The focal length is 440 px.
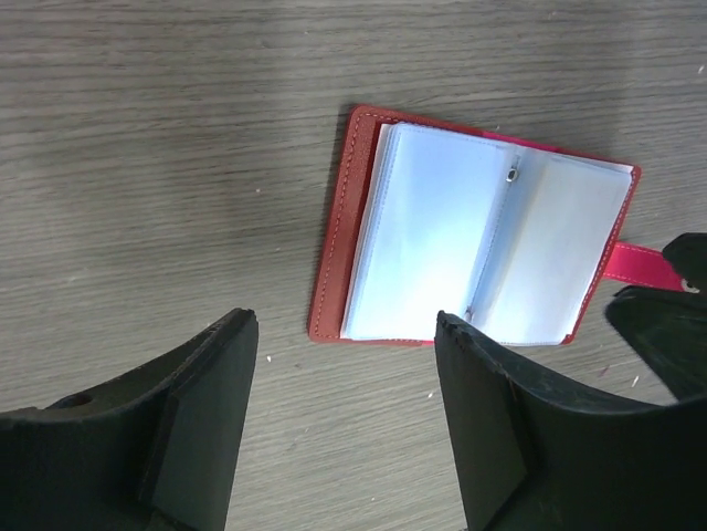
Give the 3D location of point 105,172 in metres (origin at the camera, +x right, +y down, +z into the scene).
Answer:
(-0.087, -0.033, 0.150)

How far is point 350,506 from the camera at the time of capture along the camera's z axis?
255 mm

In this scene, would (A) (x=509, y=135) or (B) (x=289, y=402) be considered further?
(B) (x=289, y=402)

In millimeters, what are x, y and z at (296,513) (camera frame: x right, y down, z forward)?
(-33, 140, 245)

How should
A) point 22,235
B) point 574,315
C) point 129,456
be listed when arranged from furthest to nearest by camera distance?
point 574,315 → point 22,235 → point 129,456

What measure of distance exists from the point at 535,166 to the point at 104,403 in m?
0.18

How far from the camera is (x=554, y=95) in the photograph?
0.625ft

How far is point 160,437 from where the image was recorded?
7.4 centimetres

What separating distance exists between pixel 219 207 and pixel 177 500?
4.34 inches

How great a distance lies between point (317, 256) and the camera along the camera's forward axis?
187 mm

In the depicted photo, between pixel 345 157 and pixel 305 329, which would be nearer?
pixel 345 157

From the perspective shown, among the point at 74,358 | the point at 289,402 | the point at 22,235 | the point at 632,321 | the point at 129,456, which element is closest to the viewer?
the point at 129,456

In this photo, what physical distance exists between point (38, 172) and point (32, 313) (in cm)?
5.4

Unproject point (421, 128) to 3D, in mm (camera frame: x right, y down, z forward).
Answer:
(26, -54, 167)

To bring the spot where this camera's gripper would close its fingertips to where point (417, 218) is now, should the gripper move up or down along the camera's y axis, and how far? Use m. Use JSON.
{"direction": "up", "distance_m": 0.039}

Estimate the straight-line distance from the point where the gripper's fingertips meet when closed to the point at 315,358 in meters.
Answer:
0.07

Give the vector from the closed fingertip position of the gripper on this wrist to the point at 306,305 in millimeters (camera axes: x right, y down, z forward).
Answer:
(-18, -1, 45)

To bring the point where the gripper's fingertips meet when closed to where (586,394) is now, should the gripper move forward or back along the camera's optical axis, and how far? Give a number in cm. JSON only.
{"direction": "back", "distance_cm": 7.3}

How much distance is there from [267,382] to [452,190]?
0.12 meters

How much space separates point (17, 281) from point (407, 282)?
15.1 cm

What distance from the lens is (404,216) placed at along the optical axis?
18.1 centimetres

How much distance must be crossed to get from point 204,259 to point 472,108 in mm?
126

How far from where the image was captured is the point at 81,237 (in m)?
0.16

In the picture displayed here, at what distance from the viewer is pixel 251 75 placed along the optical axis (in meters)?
0.15

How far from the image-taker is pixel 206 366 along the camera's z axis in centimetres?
9.6

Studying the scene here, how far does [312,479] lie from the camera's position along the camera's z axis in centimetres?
23.8

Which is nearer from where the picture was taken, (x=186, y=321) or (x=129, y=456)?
(x=129, y=456)
